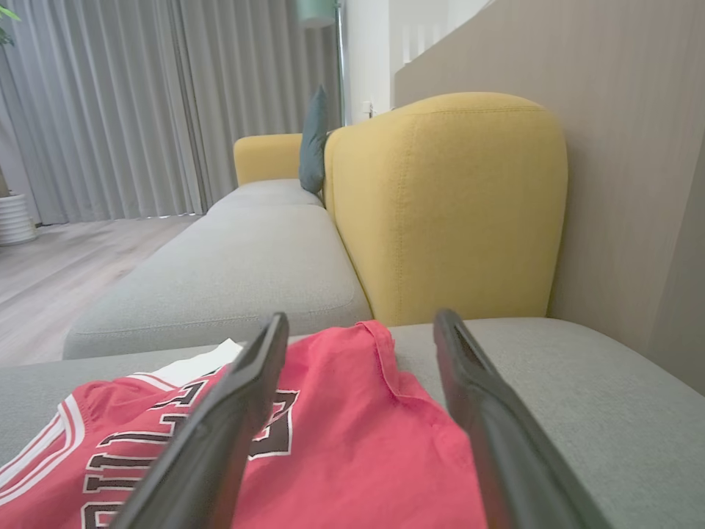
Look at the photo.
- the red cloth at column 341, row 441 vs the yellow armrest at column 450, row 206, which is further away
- the yellow armrest
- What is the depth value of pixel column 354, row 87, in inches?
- roughly 115.2 in
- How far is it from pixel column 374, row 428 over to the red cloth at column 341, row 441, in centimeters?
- roughly 3.3 cm
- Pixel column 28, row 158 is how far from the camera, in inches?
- roughly 134.2 in
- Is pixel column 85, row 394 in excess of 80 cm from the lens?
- no
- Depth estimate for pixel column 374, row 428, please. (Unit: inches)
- roughly 11.6 in
